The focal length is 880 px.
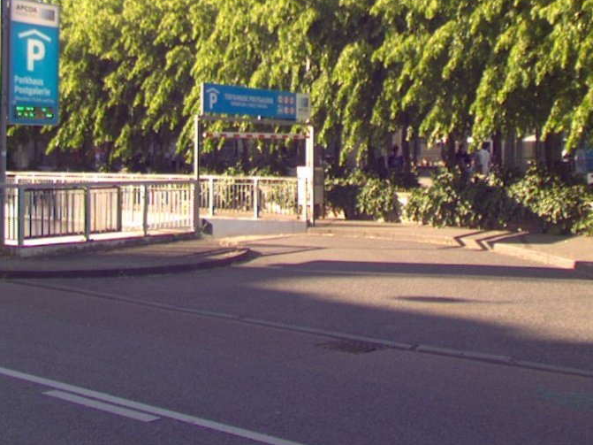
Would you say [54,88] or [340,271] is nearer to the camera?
[340,271]

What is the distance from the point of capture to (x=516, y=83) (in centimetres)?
1587

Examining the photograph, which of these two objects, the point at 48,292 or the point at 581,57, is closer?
the point at 48,292

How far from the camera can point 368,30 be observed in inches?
763

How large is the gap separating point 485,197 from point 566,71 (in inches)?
118

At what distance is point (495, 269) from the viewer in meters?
12.8

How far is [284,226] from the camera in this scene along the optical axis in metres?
19.9

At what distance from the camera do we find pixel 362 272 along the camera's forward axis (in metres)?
12.6

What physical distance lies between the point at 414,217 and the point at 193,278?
852 cm

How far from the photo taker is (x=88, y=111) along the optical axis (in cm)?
2796

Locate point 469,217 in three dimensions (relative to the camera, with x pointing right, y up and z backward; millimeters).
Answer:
(3419, 123, -17965)

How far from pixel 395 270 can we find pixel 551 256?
250cm

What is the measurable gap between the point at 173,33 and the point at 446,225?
11.6 metres

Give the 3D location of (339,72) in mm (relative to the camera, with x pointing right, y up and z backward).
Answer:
(889, 3009, -18060)

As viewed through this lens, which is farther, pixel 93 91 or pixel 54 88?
pixel 93 91

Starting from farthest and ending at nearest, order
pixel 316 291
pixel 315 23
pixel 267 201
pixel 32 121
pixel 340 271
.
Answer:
pixel 267 201, pixel 315 23, pixel 32 121, pixel 340 271, pixel 316 291

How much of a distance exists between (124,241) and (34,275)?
5511 mm

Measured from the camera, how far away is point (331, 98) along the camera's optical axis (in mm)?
20435

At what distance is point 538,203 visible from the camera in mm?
17005

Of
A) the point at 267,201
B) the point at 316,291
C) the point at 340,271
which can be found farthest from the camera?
the point at 267,201

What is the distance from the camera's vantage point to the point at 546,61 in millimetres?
15449

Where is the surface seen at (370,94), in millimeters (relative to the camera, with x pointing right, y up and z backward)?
(1624, 2759, -19552)

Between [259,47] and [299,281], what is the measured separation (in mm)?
11319
